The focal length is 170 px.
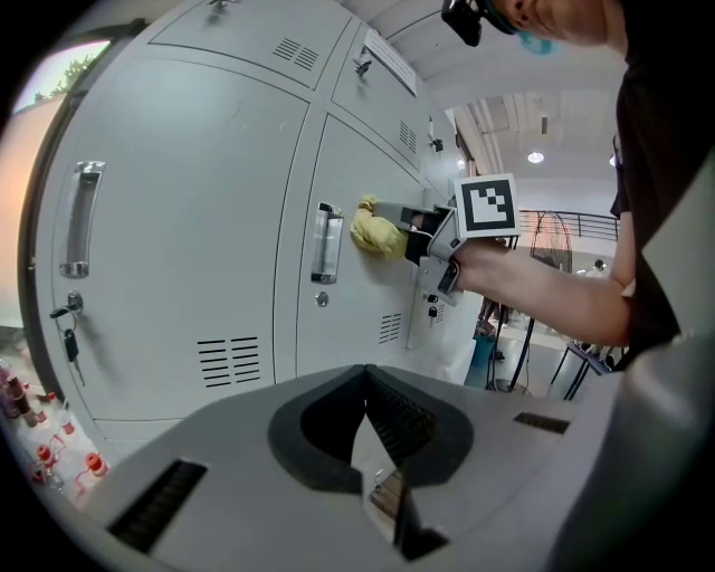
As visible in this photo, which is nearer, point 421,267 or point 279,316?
point 279,316

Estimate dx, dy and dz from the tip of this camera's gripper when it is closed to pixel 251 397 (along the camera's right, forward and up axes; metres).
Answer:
(-0.058, -0.048, 0.002)

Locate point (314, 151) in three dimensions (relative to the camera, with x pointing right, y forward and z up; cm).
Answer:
(-6.0, 18.7, 18.0)

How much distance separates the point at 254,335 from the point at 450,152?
2.696 ft

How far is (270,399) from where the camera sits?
0.208 feet

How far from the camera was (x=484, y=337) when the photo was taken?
1.663 meters

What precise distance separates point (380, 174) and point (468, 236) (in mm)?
207

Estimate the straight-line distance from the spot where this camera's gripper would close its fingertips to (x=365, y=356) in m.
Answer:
0.222

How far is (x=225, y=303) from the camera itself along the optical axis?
0.489 ft

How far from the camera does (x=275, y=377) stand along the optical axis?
195mm

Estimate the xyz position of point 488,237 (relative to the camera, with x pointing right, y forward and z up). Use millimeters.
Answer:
(139, 153, 52)

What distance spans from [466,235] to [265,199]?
221mm

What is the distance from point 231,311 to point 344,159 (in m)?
0.255

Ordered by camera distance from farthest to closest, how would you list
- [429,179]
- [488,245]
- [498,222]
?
[429,179]
[488,245]
[498,222]

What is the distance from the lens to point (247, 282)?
0.534 feet

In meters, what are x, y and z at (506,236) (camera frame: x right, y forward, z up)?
(0.149, 0.136, 0.051)

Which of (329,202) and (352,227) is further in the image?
(352,227)

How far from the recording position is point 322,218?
0.702 feet

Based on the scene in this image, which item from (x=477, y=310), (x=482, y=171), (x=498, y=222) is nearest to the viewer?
(x=498, y=222)

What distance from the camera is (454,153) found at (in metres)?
0.534

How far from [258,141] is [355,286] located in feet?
0.779

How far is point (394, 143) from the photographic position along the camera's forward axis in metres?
0.290

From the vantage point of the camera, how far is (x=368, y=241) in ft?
0.831

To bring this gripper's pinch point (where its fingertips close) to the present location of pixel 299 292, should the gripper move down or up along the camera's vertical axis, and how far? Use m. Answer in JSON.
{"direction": "up", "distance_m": 0.046}

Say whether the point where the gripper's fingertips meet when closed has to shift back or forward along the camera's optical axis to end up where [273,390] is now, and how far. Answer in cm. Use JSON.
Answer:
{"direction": "back", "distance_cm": 3.9}

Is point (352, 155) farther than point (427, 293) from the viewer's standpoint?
No

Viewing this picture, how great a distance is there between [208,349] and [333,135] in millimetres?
320
